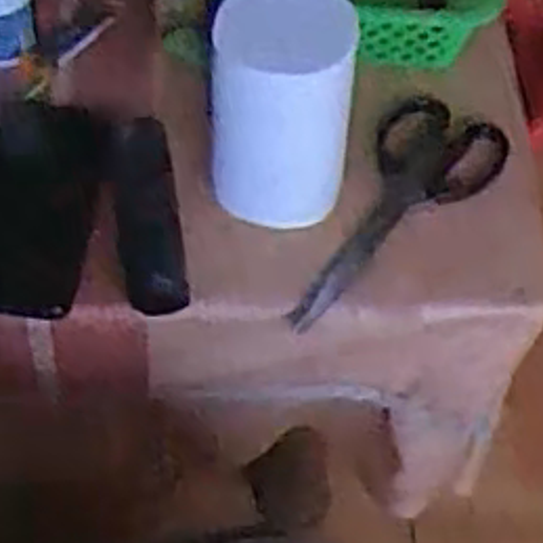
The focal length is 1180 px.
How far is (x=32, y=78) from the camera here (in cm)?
77.4

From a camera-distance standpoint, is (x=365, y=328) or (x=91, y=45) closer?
(x=365, y=328)

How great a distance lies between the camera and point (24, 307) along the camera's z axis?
0.67 metres

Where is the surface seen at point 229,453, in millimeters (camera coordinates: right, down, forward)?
(-28, 121, 784)

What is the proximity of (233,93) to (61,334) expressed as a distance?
0.17m

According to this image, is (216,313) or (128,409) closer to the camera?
(216,313)

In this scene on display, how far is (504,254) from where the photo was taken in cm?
70.2

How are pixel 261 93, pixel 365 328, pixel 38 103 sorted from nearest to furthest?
pixel 261 93 < pixel 365 328 < pixel 38 103

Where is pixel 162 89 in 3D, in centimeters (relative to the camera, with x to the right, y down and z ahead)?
(-7.2, -12.0, 77.4)

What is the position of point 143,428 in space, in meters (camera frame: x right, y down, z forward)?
(-0.083, 0.102, 0.764)

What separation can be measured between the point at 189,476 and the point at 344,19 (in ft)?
1.07

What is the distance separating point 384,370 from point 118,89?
254mm

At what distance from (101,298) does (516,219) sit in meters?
0.25

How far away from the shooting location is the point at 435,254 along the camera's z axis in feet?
2.31

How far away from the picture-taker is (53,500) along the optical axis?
2.573ft

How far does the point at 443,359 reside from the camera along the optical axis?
718mm

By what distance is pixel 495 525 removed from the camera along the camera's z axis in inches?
43.45

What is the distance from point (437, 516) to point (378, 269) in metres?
0.45

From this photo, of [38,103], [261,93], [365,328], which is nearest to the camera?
[261,93]

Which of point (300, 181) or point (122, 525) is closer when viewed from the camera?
point (300, 181)

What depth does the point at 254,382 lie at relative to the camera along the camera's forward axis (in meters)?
0.74

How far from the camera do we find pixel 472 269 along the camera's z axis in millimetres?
699

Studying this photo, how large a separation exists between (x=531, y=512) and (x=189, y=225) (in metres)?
0.54
